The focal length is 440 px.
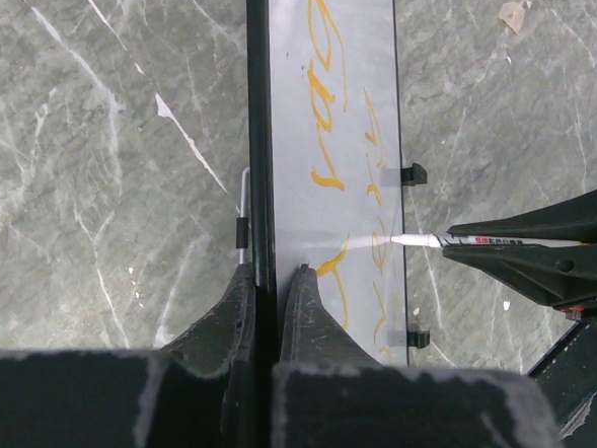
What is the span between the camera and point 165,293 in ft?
1.18

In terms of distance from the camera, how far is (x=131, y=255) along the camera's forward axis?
1.160 ft

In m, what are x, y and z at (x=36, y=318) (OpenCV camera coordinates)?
(-0.200, 0.073, 0.332)

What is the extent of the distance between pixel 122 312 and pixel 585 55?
567 millimetres

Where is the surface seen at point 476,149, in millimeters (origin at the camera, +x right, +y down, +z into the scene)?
(186, -78, 454)

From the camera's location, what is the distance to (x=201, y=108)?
376 millimetres

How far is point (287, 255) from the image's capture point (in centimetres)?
13.1

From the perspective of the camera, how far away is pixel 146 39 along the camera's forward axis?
1.201ft

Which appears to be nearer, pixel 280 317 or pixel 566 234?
pixel 280 317

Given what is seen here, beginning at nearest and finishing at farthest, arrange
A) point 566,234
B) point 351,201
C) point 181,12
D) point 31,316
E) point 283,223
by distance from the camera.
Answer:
point 283,223
point 351,201
point 566,234
point 31,316
point 181,12

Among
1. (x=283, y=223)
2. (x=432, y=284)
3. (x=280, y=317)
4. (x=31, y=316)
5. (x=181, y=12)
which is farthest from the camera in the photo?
(x=432, y=284)

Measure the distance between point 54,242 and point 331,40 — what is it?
0.27 m

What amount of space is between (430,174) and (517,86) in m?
0.15

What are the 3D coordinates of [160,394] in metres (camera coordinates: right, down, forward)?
(-0.013, 0.016, 0.040)

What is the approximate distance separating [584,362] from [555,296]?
0.839ft

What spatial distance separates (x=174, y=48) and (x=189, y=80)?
0.03 metres

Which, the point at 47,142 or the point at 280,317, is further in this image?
the point at 47,142

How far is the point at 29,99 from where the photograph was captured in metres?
0.34

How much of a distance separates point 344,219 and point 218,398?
150 millimetres

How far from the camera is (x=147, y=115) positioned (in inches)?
14.29

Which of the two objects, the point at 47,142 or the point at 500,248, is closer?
the point at 500,248

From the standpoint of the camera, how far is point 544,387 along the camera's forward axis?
46.0cm

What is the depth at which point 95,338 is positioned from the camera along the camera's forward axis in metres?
0.34
